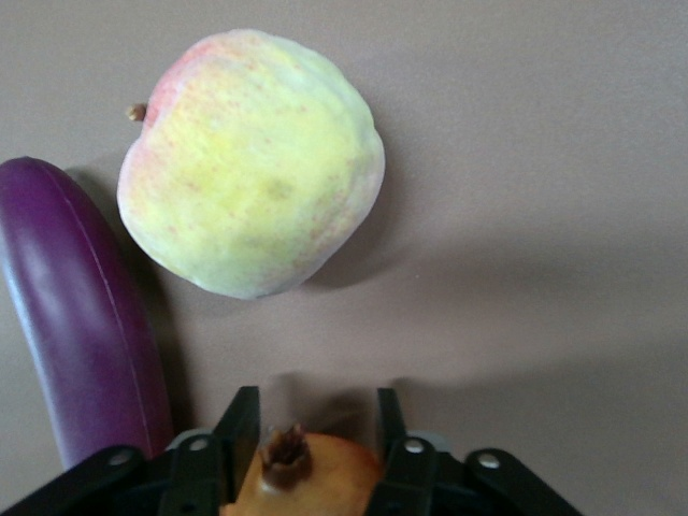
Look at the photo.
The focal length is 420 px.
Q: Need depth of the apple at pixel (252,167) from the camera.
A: 98 mm
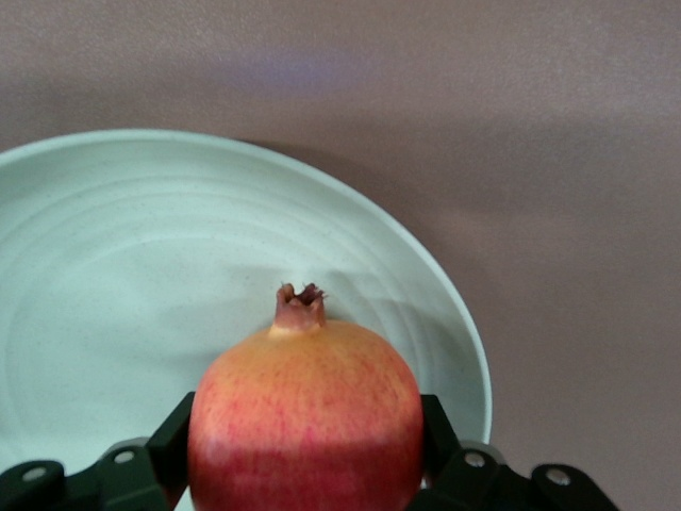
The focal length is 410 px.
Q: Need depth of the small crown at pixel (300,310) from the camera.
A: 125 mm
